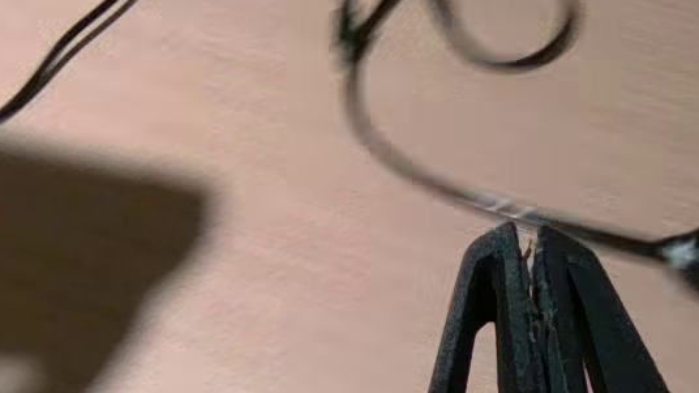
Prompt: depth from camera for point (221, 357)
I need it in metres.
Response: 0.287 m

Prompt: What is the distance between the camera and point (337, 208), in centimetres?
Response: 31.6 cm

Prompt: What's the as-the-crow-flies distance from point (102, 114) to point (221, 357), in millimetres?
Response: 116 mm

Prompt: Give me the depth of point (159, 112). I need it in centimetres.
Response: 34.5 cm

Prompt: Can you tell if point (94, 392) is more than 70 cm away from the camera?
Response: no

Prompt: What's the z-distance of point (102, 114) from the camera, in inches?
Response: 13.7 in

